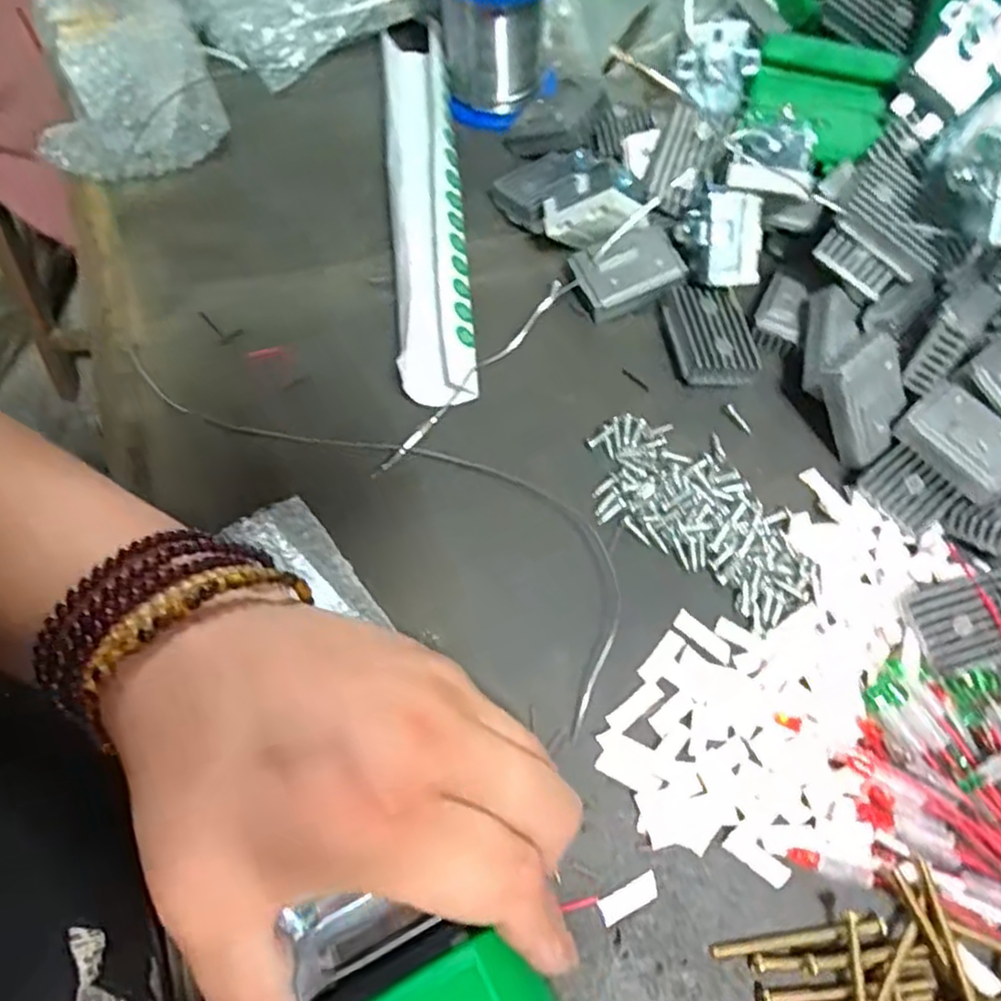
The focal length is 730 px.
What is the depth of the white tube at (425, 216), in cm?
33.5
